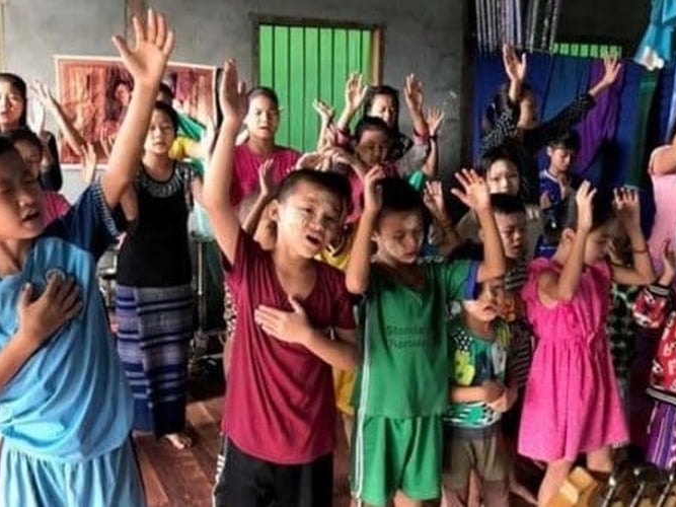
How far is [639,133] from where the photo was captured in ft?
18.2

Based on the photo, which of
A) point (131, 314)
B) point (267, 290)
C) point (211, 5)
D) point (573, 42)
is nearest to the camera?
point (267, 290)

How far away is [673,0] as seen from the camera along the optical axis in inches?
187

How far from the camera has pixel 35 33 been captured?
4.36 metres

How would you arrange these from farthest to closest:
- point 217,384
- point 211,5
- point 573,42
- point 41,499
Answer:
point 573,42
point 211,5
point 217,384
point 41,499

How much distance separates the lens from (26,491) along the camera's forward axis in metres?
1.45

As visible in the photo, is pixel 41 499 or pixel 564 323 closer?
pixel 41 499

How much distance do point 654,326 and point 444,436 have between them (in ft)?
2.87

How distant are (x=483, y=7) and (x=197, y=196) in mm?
3328

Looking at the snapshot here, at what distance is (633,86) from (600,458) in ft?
12.9

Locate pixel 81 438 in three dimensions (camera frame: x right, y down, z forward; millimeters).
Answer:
(-502, 362, 1440)

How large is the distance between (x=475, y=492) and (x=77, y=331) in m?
1.51

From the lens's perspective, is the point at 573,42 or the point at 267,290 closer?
the point at 267,290

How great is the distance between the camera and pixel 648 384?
2710 mm

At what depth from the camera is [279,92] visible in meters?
5.09

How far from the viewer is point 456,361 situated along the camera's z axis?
207 cm

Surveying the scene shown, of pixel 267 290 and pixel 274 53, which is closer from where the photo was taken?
pixel 267 290

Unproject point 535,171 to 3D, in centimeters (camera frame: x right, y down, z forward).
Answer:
(92, -38, 345)

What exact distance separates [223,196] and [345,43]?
382 centimetres

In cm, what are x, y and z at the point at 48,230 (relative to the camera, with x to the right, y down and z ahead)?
(-59, -5, 148)

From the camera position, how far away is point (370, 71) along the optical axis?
17.5ft

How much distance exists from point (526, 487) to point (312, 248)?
5.18 feet

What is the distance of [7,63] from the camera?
14.2 ft
